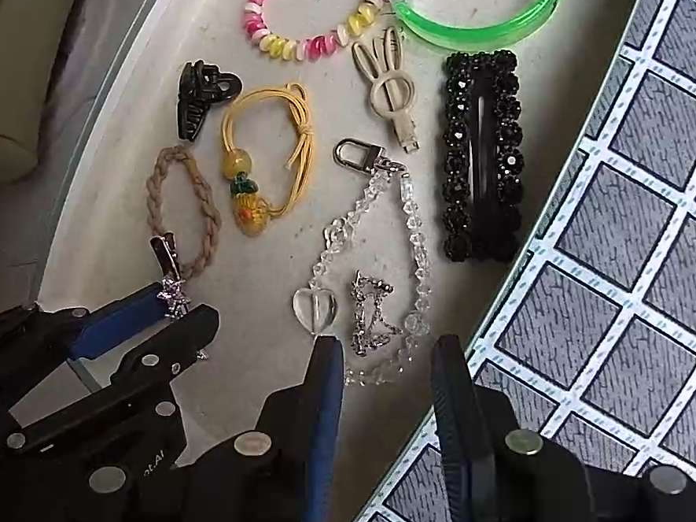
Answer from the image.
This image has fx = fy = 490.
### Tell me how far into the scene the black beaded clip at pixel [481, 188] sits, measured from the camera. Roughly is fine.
17 cm

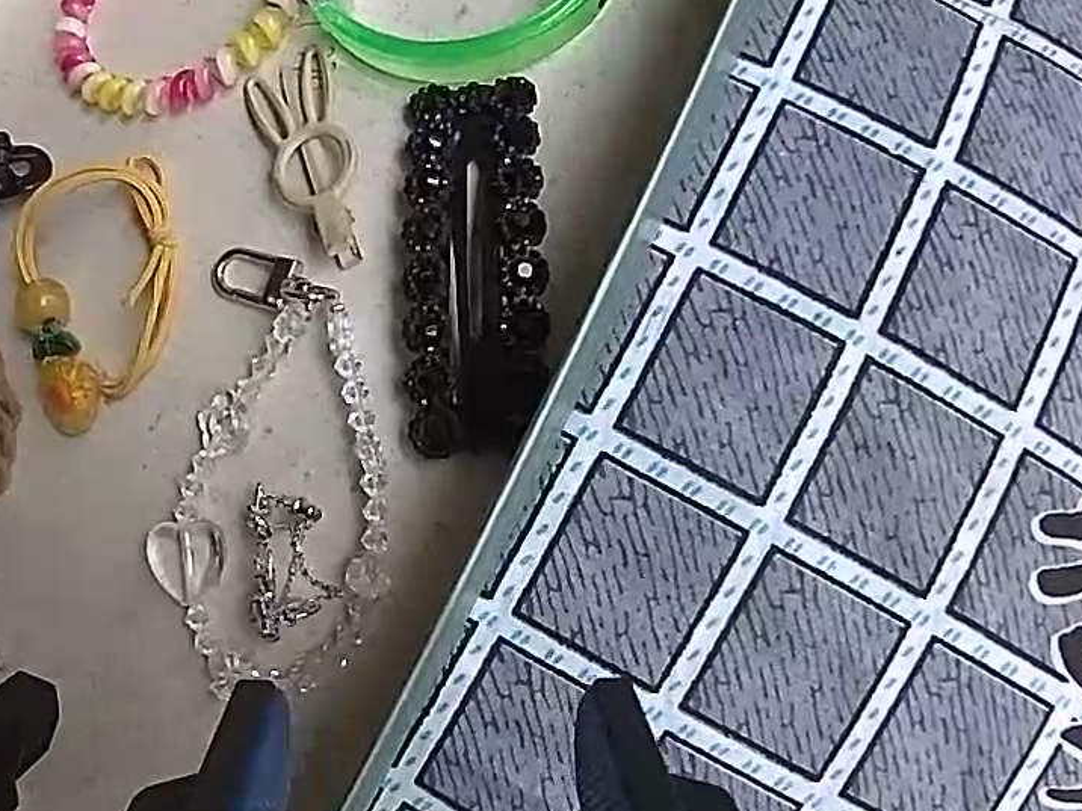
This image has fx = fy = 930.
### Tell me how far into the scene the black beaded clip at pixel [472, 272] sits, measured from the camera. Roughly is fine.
18 cm

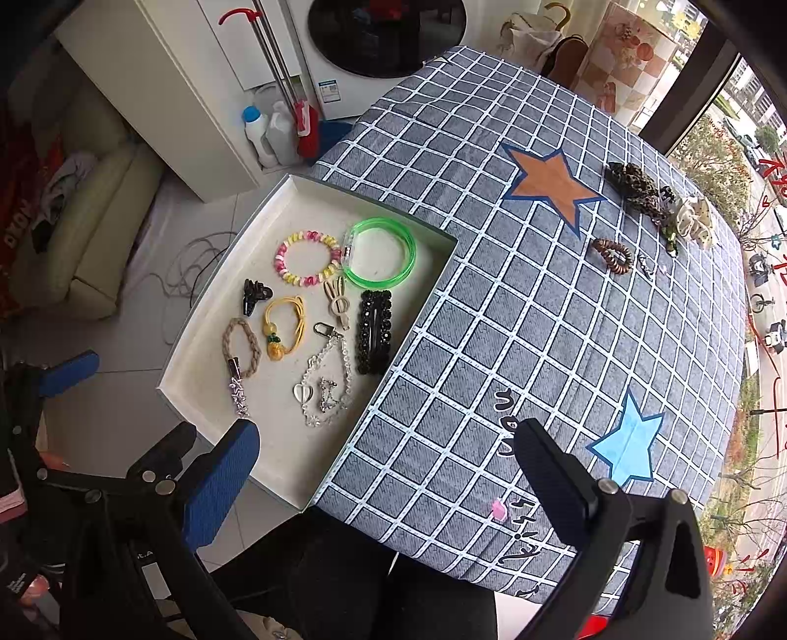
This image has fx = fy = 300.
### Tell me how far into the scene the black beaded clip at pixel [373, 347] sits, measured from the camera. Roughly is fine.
28 cm

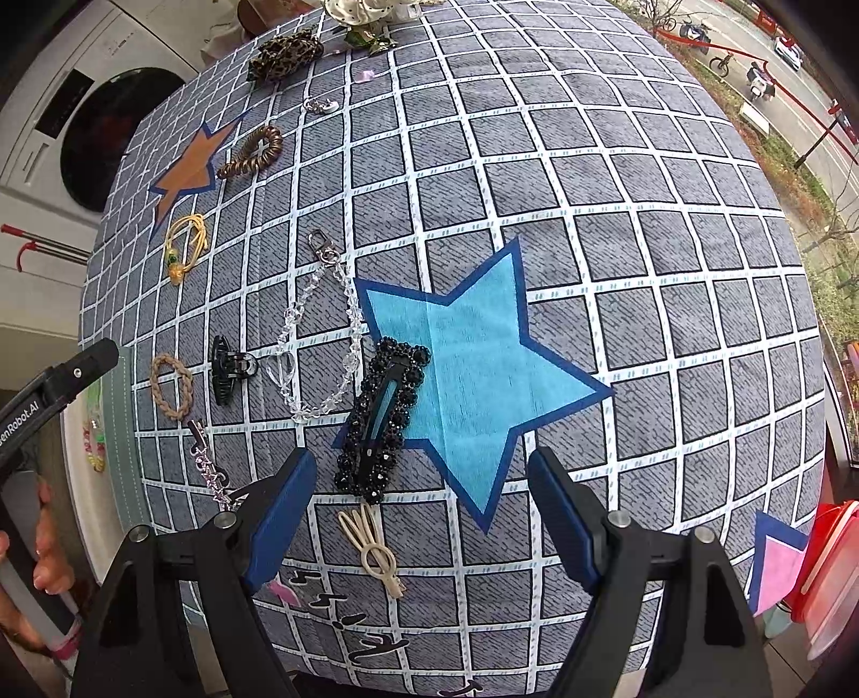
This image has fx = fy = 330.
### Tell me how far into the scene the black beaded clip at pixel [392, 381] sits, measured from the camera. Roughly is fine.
16 cm

